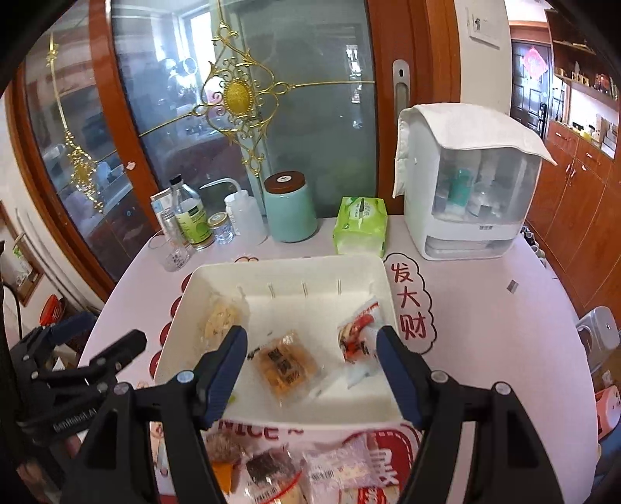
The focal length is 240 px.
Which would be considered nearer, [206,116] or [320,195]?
[206,116]

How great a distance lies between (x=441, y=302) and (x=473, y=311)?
2.61 inches

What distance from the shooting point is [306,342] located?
36.1 cm

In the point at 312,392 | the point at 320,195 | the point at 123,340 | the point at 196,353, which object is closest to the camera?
the point at 123,340

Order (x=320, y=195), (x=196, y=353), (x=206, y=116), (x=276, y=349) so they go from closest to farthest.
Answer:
(x=276, y=349), (x=196, y=353), (x=206, y=116), (x=320, y=195)

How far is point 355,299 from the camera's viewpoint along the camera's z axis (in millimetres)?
405

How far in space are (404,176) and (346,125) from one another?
0.17 m

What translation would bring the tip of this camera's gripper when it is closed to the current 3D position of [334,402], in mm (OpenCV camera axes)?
(31, 149, 157)

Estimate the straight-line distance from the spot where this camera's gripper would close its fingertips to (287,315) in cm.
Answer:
27.8

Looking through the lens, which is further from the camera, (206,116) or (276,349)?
(206,116)

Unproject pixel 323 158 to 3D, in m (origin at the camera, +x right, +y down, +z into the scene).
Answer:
(0.028, -0.257, 0.521)

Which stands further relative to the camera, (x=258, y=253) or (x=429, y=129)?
(x=258, y=253)

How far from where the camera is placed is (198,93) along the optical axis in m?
0.39

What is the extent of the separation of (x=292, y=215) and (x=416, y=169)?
266mm

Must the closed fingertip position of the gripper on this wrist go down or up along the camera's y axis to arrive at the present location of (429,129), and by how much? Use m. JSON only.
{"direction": "up", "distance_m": 0.243}

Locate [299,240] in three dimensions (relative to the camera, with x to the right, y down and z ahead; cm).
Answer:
(-2.8, -6.0, 52.9)

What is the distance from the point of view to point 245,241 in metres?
0.56

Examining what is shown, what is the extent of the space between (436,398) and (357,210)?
0.43m

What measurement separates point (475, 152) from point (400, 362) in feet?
1.25

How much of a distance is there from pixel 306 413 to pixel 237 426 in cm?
10.4

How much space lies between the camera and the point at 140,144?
450 millimetres

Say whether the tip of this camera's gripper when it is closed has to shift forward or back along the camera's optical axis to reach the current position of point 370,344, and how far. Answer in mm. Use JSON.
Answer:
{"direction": "forward", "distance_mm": 146}

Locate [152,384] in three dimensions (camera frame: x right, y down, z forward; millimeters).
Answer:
(-287, 214, 318)

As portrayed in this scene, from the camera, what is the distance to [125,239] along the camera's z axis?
1216mm

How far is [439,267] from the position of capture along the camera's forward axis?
16.99 inches

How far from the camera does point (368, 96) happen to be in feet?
1.32

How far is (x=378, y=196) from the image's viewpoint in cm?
56.7
